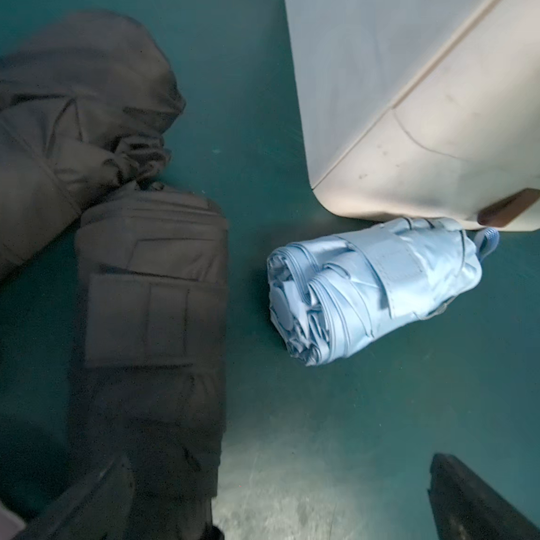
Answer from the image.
Question: does the gripper's pointing line pass within 2 cm of the folded light blue umbrella
Answer: No.

Question: What's the depth of the folded light blue umbrella in this frame? Roughly is fine. Tell me briefly.
Answer: Estimated at 15 cm.

